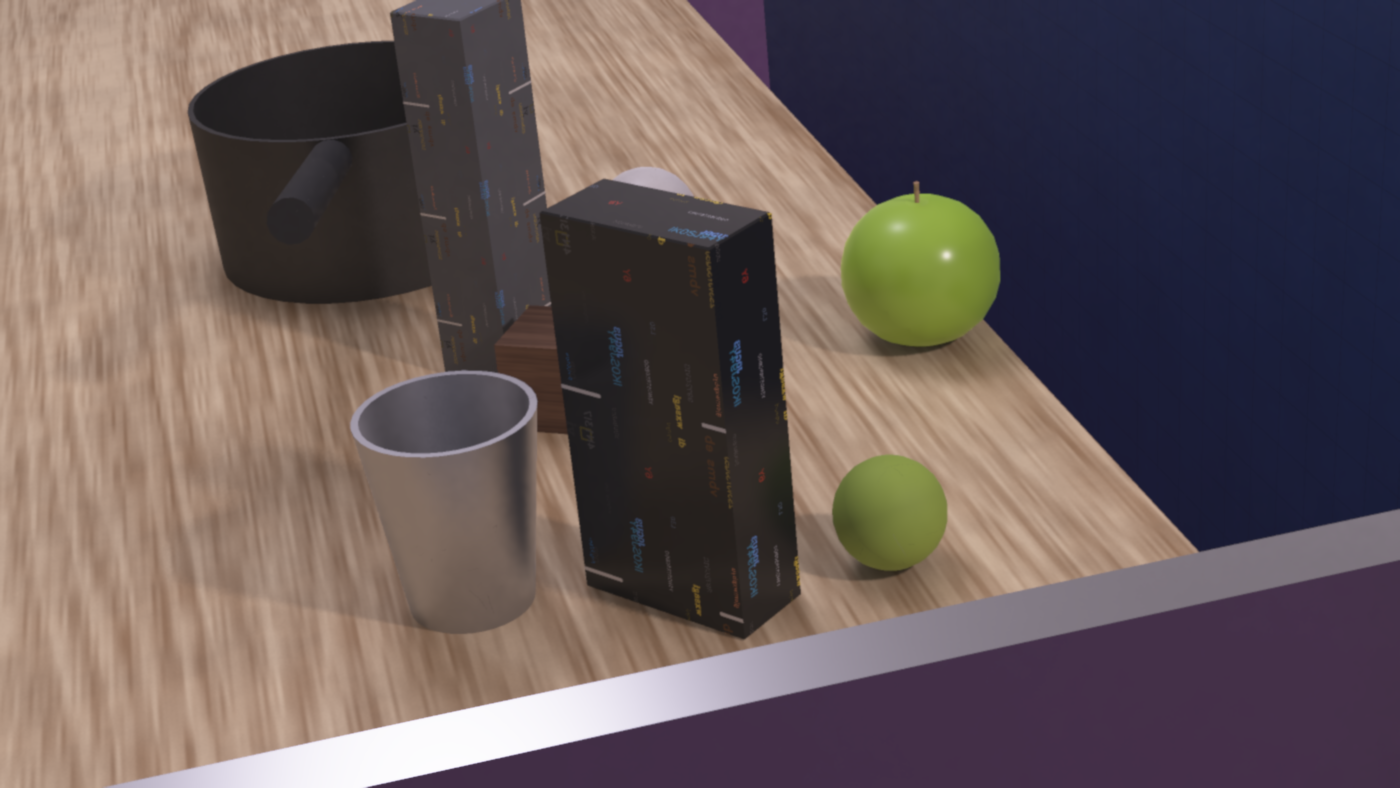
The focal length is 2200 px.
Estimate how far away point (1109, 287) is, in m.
1.790
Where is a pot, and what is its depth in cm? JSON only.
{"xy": [369, 167], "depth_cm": 116.6}
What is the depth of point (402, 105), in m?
1.317
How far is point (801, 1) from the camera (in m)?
2.554
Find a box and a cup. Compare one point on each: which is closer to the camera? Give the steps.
Box: pixel (474, 168), depth ≈ 103.6 cm
Cup: pixel (456, 496), depth ≈ 85.0 cm
Depths: 85.0 < 103.6
Closer: cup
